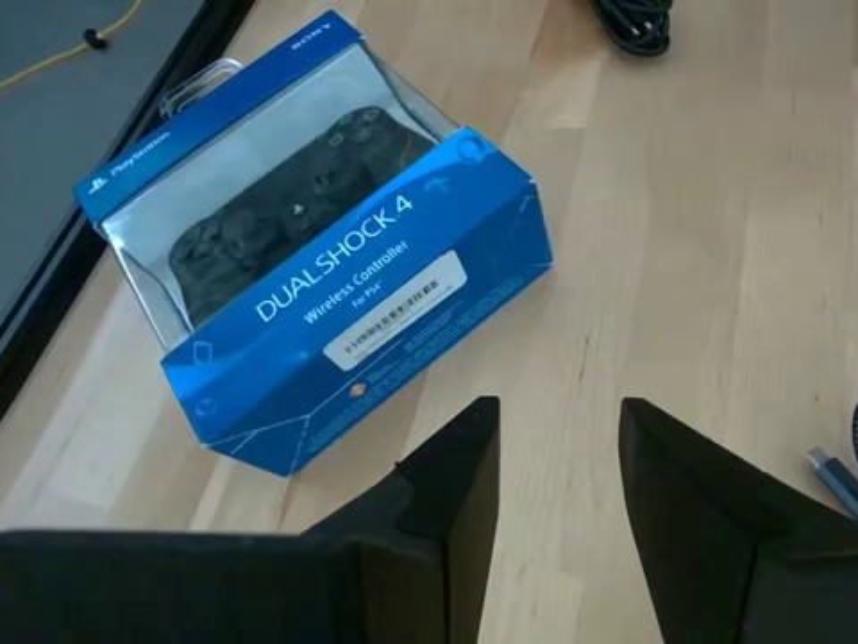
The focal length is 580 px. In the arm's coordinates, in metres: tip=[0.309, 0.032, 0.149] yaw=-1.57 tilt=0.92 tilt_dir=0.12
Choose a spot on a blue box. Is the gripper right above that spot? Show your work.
Blue box: pixel (370, 301)
Where the gripper would land: (589, 570)
Gap right in the picture ≈ -0.078 m
Gap up in the picture ≈ 0.092 m
Picture right, in the arm's axes = (cos(yaw), sin(yaw)) = (cos(-1.57), sin(-1.57)) = (0.001, -1.000)
Picture up, in the arm's axes = (-sin(yaw), cos(yaw)) = (1.000, 0.001)
Move = gap right * picture right + gap up * picture up = -0.078 * (0.001, -1.000) + 0.092 * (1.000, 0.001) = (0.092, 0.078) m
Target = tip + move = (0.309, 0.032) + (0.092, 0.078) = (0.401, 0.110) m
Distance to move = sqrt(0.092^2 + 0.078^2) = 0.121 m
Lined up (within 0.02 m)? 0.121 >= 0.02, so no
